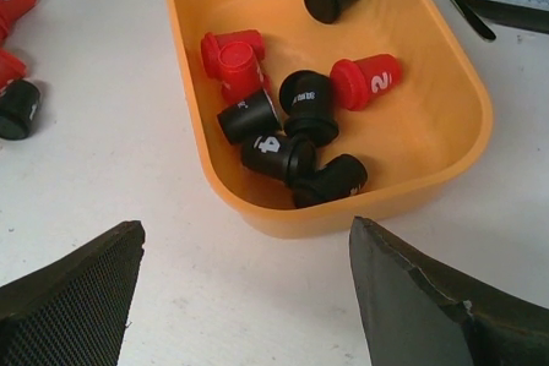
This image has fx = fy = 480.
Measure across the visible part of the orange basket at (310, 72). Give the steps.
True span ≈ 16.2 cm
Edges: (189, 107), (451, 32)
Span in pixels = √((451 − 189)² + (107 − 32)²) = 273 px
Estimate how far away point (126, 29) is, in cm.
41.7
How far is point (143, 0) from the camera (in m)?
0.431
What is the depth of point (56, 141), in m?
0.371
